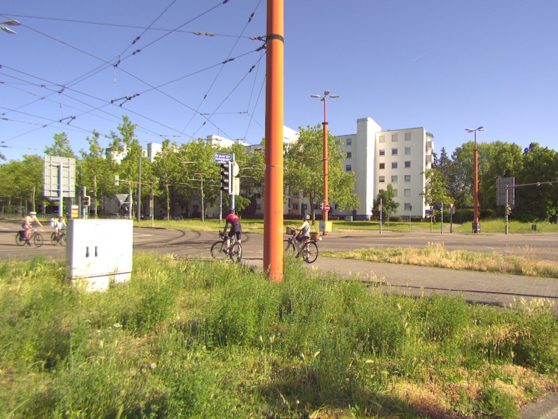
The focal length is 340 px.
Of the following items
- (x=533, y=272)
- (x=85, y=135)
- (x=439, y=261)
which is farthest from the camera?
(x=85, y=135)

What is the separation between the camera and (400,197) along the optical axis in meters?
70.2

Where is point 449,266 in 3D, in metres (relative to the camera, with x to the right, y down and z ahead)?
(5.25, 1.67, 10.34)

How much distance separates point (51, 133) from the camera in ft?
184

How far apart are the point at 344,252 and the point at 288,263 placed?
23.4 feet

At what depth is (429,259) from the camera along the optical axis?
11158 mm

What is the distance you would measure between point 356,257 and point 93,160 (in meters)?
48.9

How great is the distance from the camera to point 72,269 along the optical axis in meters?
6.63

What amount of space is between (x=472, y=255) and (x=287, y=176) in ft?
148

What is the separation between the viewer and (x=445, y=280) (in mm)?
7943

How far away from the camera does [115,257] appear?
7.23 meters

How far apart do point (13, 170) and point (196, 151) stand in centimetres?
4334

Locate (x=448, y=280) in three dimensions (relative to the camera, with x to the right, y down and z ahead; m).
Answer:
(4.00, 1.61, 7.94)

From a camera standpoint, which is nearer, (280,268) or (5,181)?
(280,268)

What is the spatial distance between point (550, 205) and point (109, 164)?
70264 mm

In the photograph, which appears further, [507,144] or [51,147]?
[507,144]

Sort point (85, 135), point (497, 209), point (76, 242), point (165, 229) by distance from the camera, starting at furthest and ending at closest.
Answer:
1. point (497, 209)
2. point (85, 135)
3. point (165, 229)
4. point (76, 242)

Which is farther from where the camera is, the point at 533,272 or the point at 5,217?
the point at 5,217

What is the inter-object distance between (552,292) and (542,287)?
464mm

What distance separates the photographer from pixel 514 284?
7.46m

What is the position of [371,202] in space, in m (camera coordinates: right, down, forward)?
(16.67, -1.19, 60.98)

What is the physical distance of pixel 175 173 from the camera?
60236 mm

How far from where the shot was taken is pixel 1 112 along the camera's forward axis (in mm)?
19862
